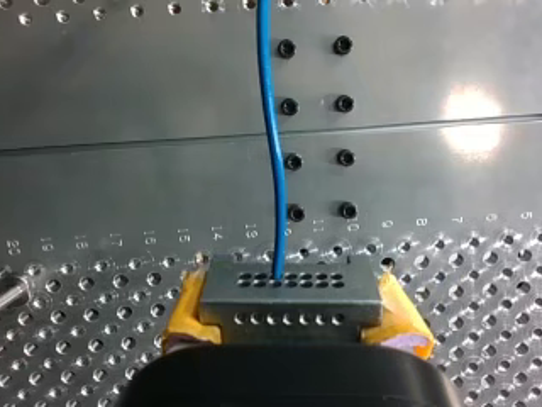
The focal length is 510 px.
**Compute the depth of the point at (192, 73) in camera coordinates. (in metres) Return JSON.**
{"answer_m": 0.284}

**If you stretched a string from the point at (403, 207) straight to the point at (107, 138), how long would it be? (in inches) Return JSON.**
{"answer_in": 6.8}

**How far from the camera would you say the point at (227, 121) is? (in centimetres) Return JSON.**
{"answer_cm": 28.8}

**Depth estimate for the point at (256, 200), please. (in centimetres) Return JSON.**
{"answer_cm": 29.6}

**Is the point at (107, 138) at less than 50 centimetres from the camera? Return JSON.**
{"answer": true}

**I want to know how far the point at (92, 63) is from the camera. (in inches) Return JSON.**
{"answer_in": 11.2}

